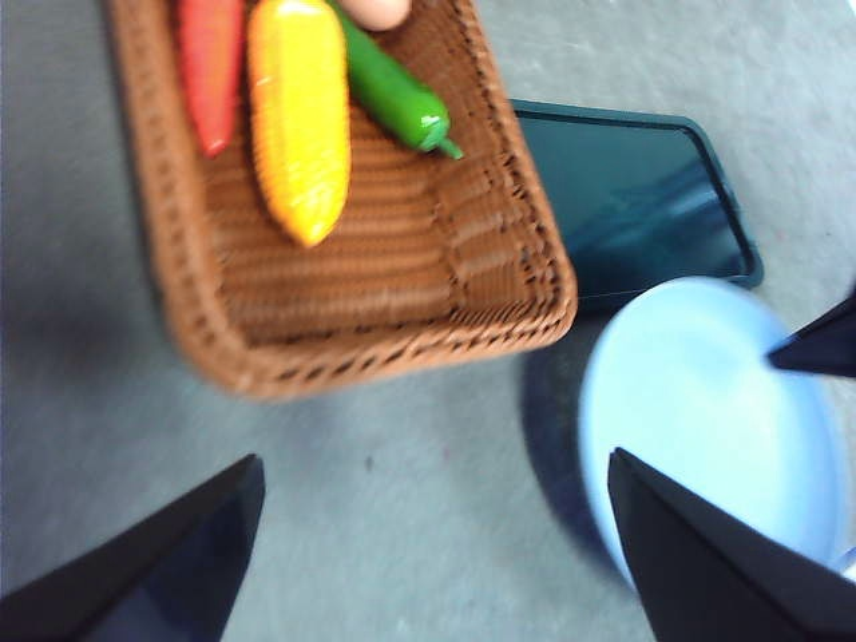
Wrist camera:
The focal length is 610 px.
If the green pepper at (x=391, y=91) and the carrot traded places, would the carrot then be on the left or right of the green pepper at (x=391, y=91) in the photo?
right
Relative to the gripper, which way, right or left in the camera view, is the carrot's sideways misalignment?
left
